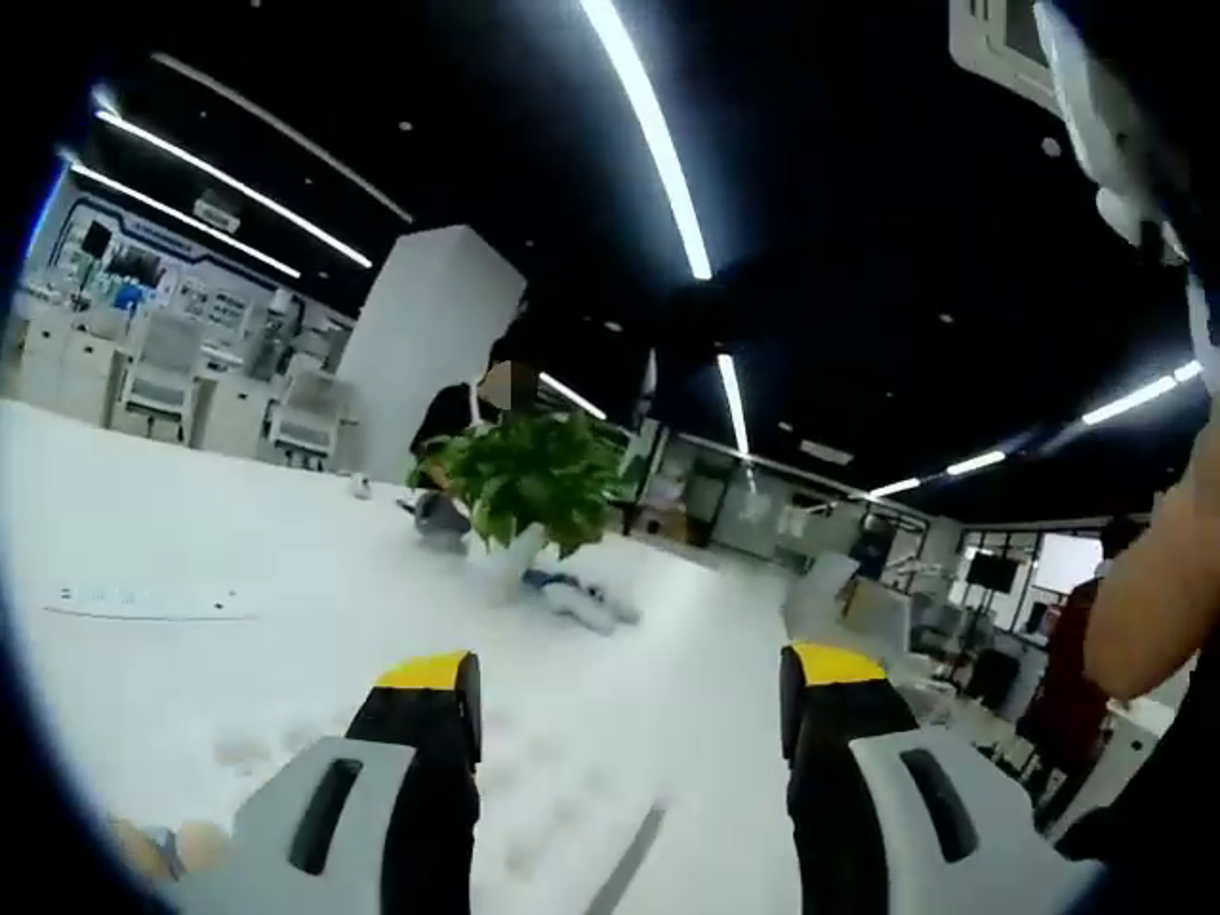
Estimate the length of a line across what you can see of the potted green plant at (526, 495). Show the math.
Real size ≈ 22.8 cm
Edges: (497, 426), (546, 542)
Size in the image = √((546 - 497)² + (542 - 426)²) = 126 px
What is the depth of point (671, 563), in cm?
156.4
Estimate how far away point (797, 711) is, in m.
0.080
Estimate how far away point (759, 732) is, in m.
0.426
